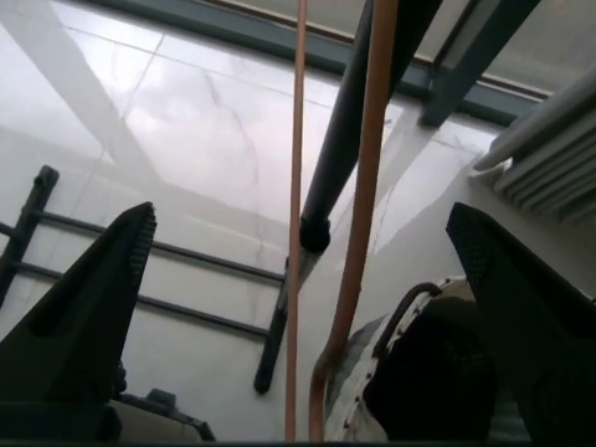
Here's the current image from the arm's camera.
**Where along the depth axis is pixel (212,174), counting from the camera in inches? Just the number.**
42.5

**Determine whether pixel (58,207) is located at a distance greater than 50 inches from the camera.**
No.

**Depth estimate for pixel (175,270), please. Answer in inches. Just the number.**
40.0

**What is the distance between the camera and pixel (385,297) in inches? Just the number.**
41.0

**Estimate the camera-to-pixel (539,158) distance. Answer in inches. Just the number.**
37.6

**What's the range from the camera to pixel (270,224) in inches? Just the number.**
41.8

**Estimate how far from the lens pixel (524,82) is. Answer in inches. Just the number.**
43.1

